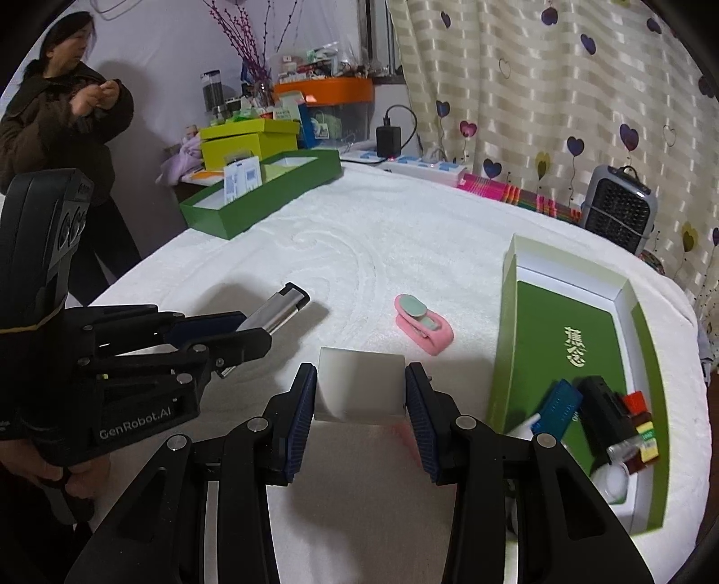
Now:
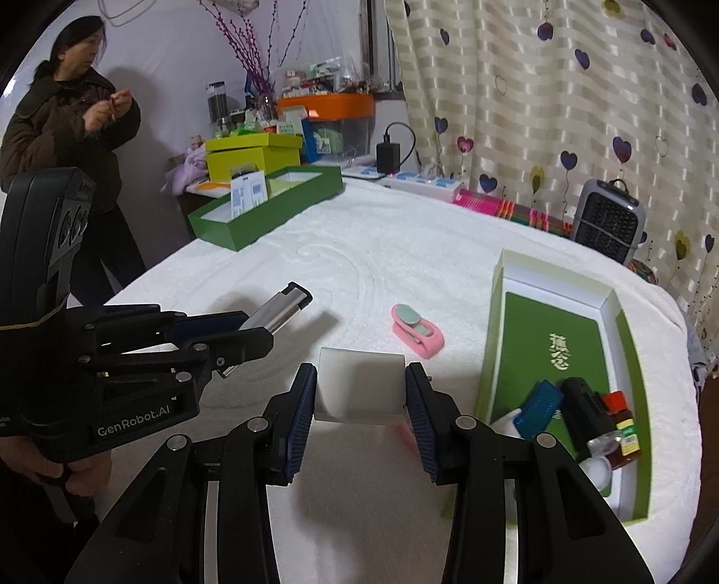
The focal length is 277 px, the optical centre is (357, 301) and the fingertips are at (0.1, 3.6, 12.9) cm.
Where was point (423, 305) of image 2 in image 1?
[429, 294]
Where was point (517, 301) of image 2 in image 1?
[530, 291]
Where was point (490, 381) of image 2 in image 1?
[505, 381]
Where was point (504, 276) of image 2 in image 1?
[517, 264]
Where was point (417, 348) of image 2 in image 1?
[423, 343]
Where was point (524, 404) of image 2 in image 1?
[541, 406]
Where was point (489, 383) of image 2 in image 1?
[504, 383]
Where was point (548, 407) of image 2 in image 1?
[566, 409]
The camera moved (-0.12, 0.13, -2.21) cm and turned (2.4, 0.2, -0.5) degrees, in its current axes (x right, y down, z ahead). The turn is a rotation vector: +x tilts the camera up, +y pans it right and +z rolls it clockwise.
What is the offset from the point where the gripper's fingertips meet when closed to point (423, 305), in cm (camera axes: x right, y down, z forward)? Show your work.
Same point in image 1: (429, 294)
Lens distortion: small
Corrected for the turn = (429, 294) rotated by (-2.4, -0.2, 0.5) degrees = (428, 306)
Disparity in x = 428 - 423 = 5 px, too small to triangulate
Depth: about 25.0 cm
Right of the camera = (x - centre x) * depth / focal length = (423 - 357) * 25.0 / 277 = 6.0 cm
Down from the camera = (y - centre y) * depth / focal length = (305 - 301) * 25.0 / 277 = 0.4 cm
From the fingertips = (right, down, depth) - fingertips = (6.0, 0.4, 25.0) - (0.1, 3.6, 12.9) = (5.9, -3.2, 12.1) cm
Between the fingers? no
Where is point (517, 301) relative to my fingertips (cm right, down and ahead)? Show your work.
Same point in image 1: (530, 291)
Lens distortion: too large to triangulate
Depth: about 23.9 cm
Right of the camera: about 15.6 cm
Down from the camera: about 0.0 cm
From the fingertips = (right, down, depth) - fingertips = (15.6, 0.0, 23.9) - (0.1, 3.6, 12.9) = (15.5, -3.6, 11.0) cm
Between the fingers? no
